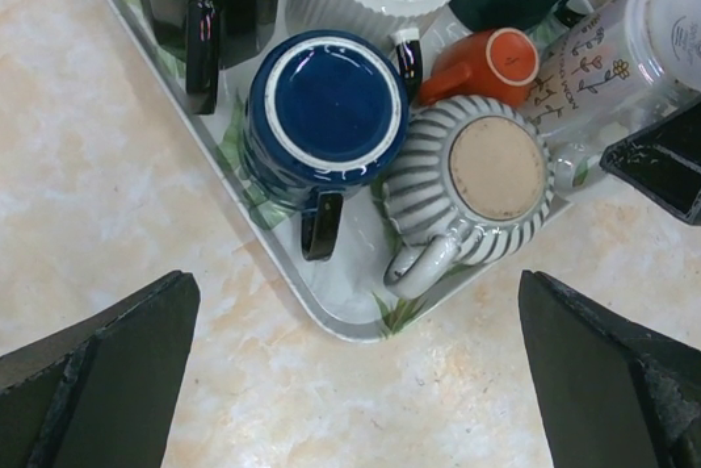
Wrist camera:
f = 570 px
Query: If a robot asked for the leftmost of the grey-striped mug @ (467, 192) and the navy mug @ (324, 130) picked the grey-striped mug @ (467, 192), did it make a mistake?
Result: yes
Query: In Hebrew reading order, which of the navy mug @ (324, 130) or the grey-striped mug @ (467, 192) would be read last?
Result: the navy mug
